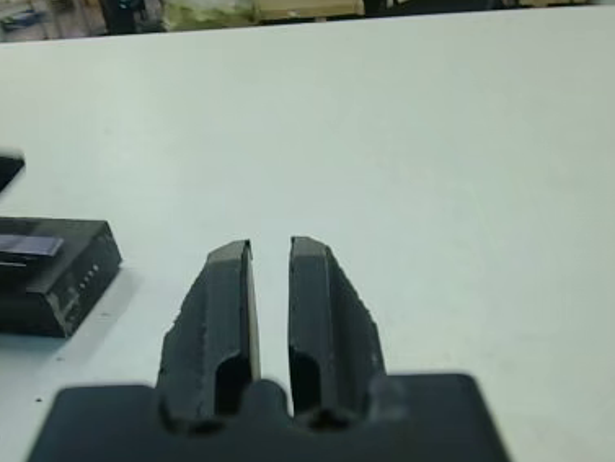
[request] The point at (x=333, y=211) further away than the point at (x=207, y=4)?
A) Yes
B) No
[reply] B
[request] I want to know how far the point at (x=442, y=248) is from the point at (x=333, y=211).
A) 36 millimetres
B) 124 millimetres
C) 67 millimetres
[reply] C
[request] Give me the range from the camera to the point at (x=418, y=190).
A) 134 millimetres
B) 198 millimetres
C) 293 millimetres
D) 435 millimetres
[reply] C
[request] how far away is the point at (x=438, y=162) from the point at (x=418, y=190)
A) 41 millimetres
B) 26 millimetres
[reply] A
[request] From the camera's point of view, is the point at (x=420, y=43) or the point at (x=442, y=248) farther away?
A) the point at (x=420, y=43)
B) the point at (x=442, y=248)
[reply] A
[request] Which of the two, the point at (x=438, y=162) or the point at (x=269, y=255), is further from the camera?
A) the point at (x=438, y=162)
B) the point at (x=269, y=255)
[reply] A
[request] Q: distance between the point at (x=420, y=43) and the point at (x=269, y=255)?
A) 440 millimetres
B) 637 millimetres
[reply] A
